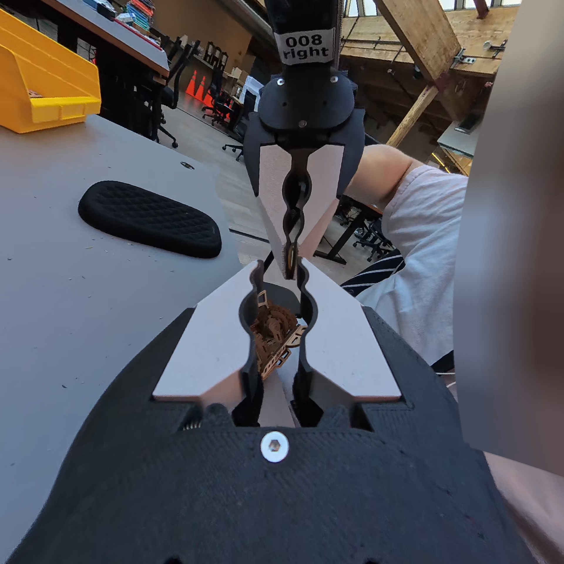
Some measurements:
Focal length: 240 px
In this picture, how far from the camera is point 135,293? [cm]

25.0

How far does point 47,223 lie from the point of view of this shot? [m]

0.255

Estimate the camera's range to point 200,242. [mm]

349

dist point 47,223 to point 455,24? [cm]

661.4

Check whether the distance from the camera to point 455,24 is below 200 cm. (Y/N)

N

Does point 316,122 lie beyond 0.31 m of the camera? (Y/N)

N

